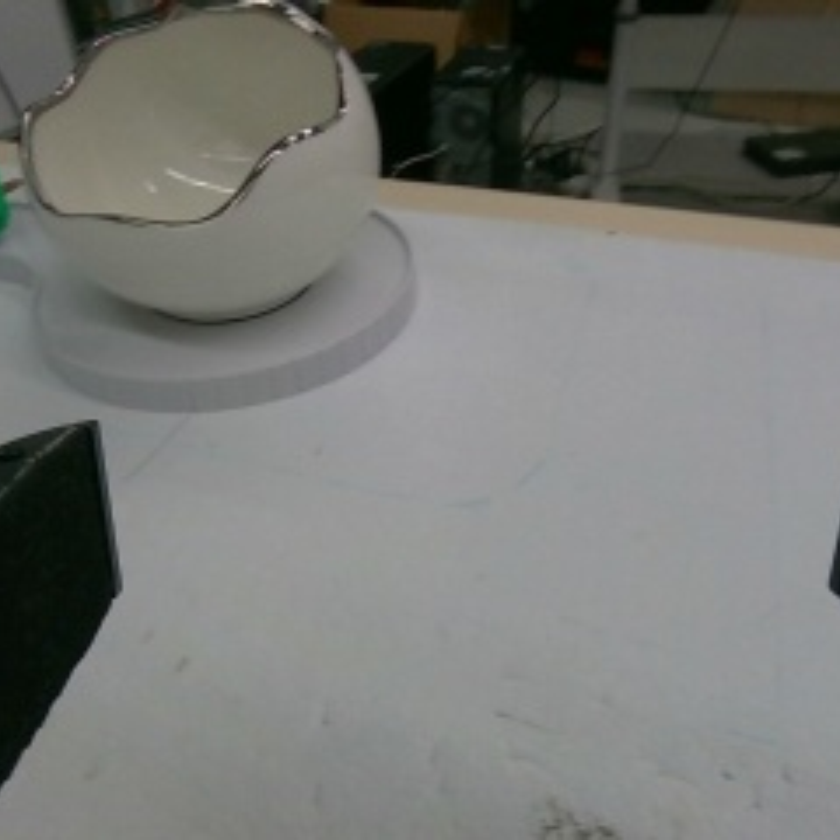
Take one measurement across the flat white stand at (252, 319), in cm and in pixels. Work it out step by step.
Physical size: about 15.3 cm
Edges: (42, 350), (416, 295)
Apparent size = sqrt((416 - 42)^2 + (350 - 295)^2) = 378 px
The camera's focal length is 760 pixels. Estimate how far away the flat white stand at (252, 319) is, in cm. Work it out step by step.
Distance = focal length * physical size / apparent size = 760 * 15.3 / 378 = 30.8 cm
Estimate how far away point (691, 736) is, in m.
0.18
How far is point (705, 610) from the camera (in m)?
0.21
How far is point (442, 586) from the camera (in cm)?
21.8
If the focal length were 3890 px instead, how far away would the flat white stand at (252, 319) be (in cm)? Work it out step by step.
Distance = focal length * physical size / apparent size = 3890 * 15.3 / 378 = 157.5 cm
